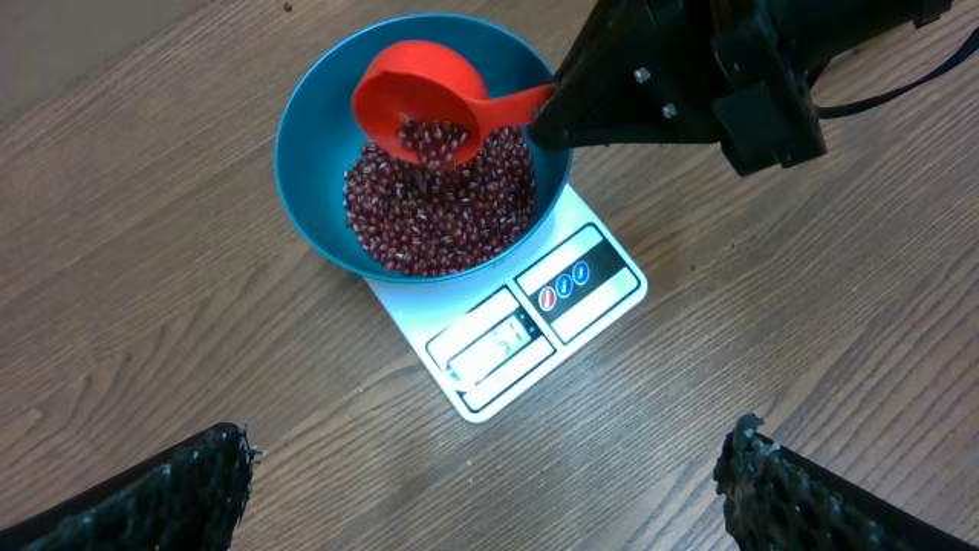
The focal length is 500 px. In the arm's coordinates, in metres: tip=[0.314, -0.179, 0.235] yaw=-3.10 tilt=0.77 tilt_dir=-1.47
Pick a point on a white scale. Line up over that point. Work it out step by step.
White scale: pixel (520, 337)
Spot straight below the gripper: (510, 442)
Error right in the picture ≈ 0.008 m
Error up in the picture ≈ 0.066 m
Picture right, in the arm's axes = (cos(yaw), sin(yaw)) = (cos(-3.10), sin(-3.10)) = (-0.999, -0.042)
Picture up, in the arm's axes = (-sin(yaw), cos(yaw)) = (0.042, -0.999)
Move = error right × picture right + error up × picture up = 0.008 × (-0.999, -0.042) + 0.066 × (0.042, -0.999) = (-0.005, -0.066) m
Target = tip + move = (0.314, -0.179) + (-0.005, -0.066) = (0.309, -0.245) m
Length of the move = √((-0.005)² + (-0.066)²) = 0.066 m
Lined up to begin with (within 0.02 m)? 0.066 ≥ 0.02, so no
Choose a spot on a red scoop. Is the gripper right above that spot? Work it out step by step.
Red scoop: pixel (421, 107)
Spot straight below the gripper: (510, 442)
Error right in the picture ≈ -0.040 m
Error up in the picture ≈ 0.154 m
Picture right, in the arm's axes = (cos(yaw), sin(yaw)) = (cos(-3.10), sin(-3.10)) = (-0.999, -0.042)
Picture up, in the arm's axes = (-sin(yaw), cos(yaw)) = (0.042, -0.999)
Move = error right × picture right + error up × picture up = -0.040 × (-0.999, -0.042) + 0.154 × (0.042, -0.999) = (0.046, -0.152) m
Target = tip + move = (0.314, -0.179) + (0.046, -0.152) = (0.360, -0.331) m
Length of the move = √(0.046² + (-0.152)²) = 0.159 m
Lined up (within 0.02 m)? 0.159 ≥ 0.02, so no
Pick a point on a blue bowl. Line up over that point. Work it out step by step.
Blue bowl: pixel (306, 153)
Spot straight below the gripper: (510, 442)
Error right in the picture ≈ -0.121 m
Error up in the picture ≈ 0.166 m
Picture right, in the arm's axes = (cos(yaw), sin(yaw)) = (cos(-3.10), sin(-3.10)) = (-0.999, -0.042)
Picture up, in the arm's axes = (-sin(yaw), cos(yaw)) = (0.042, -0.999)
Move = error right × picture right + error up × picture up = -0.121 × (-0.999, -0.042) + 0.166 × (0.042, -0.999) = (0.128, -0.161) m
Target = tip + move = (0.314, -0.179) + (0.128, -0.161) = (0.442, -0.340) m
Length of the move = √(0.128² + (-0.161)²) = 0.206 m
Lined up to begin with (within 0.02 m)? 0.206 ≥ 0.02, so no
